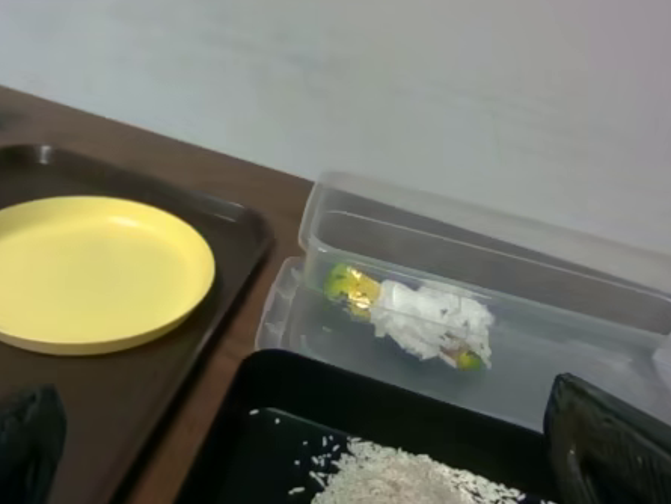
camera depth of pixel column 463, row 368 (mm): 364
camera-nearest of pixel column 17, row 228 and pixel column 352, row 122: pixel column 17, row 228
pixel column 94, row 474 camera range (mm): 238
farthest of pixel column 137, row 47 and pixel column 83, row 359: pixel column 137, row 47
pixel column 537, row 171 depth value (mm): 569
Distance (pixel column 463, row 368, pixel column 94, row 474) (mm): 250
